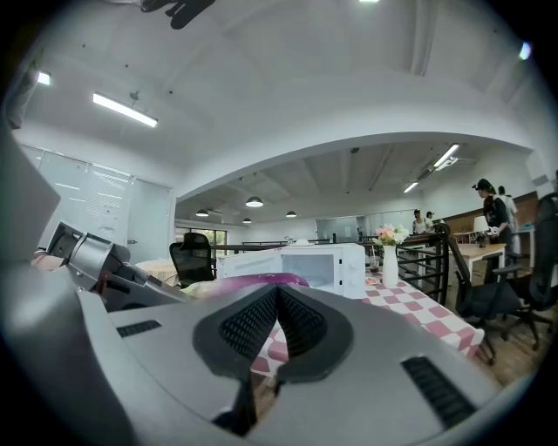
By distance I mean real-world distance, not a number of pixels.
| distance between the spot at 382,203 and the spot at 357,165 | 2.4 metres. |
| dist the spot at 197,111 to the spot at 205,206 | 3.9 metres. |
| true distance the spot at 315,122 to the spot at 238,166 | 1.3 metres. |
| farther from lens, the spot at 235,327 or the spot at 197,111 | The spot at 197,111. |
